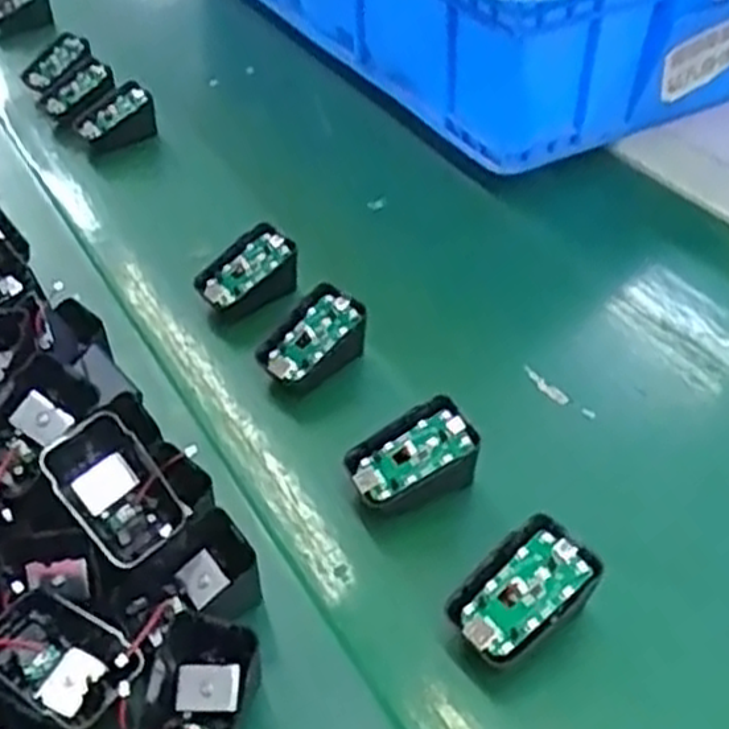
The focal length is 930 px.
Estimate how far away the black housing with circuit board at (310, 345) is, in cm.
57.7
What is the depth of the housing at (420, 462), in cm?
50.3
